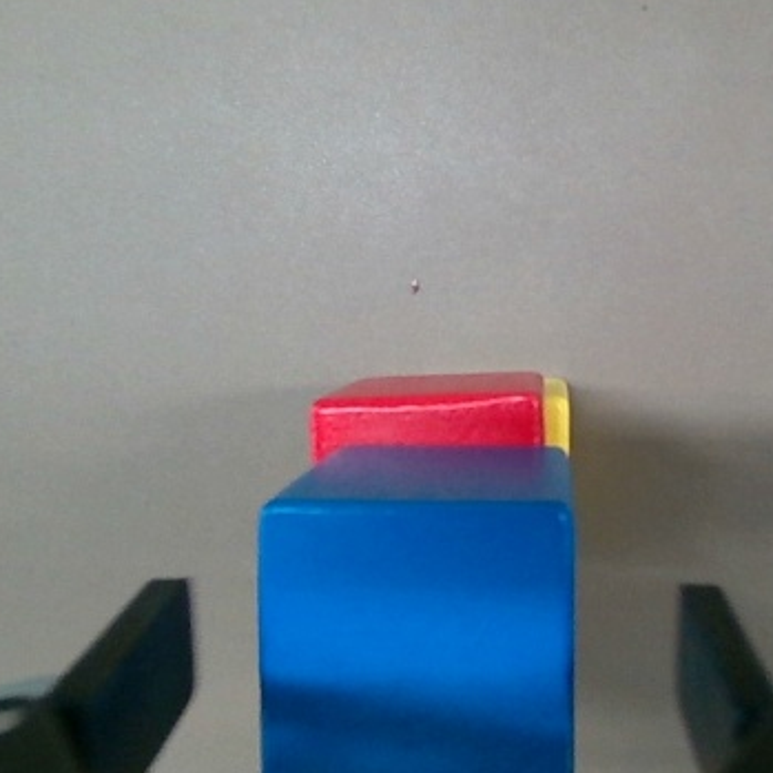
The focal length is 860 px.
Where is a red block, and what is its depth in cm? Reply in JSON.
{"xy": [424, 419], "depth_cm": 18.9}
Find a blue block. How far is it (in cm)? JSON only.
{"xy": [419, 627], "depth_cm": 13.6}
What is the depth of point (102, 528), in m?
0.28
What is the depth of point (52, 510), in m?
0.29
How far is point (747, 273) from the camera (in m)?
0.27
